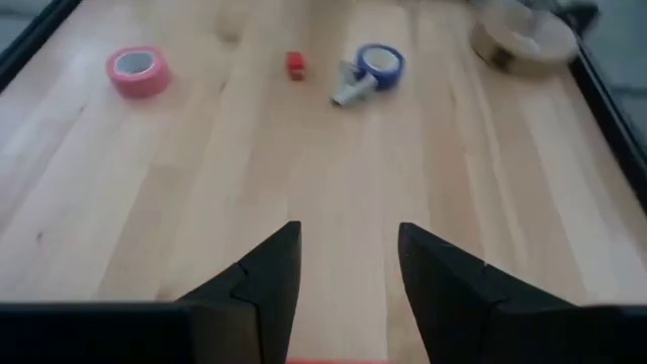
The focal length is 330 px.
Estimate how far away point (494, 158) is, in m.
0.371
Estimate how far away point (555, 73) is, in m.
0.464
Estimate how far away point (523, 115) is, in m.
0.414
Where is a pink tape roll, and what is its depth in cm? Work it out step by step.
Pixel: (137, 70)
Opposite edges: (112, 80), (165, 62)
Apparent size = sqrt((165 - 112)^2 + (80 - 62)^2) = 56 px
Actual size: about 5.9 cm
Distance = focal length * actual size / apparent size = 330 * 5.9 / 56 = 34.8 cm
